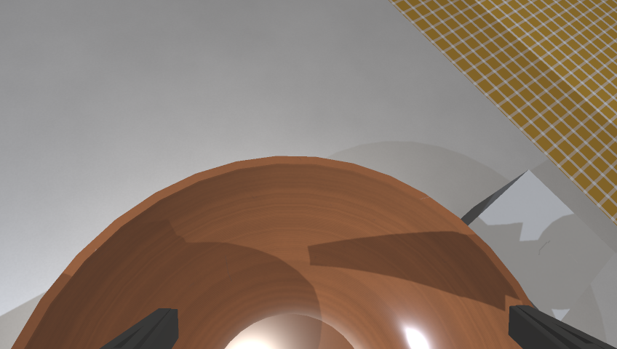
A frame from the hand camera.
The real-world distance between pixel column 448, row 142 and the cube at column 540, row 243 is approximately 8 cm.
From the look of it, pixel column 448, row 142 is 21 cm from the camera.
Relative to the camera, the cube at column 540, row 243 sits at a depth of 15 cm.
The depth of pixel column 485, row 31 is 131 cm.
Straight-line distance, pixel column 485, row 31 to pixel column 177, row 216: 142 cm.
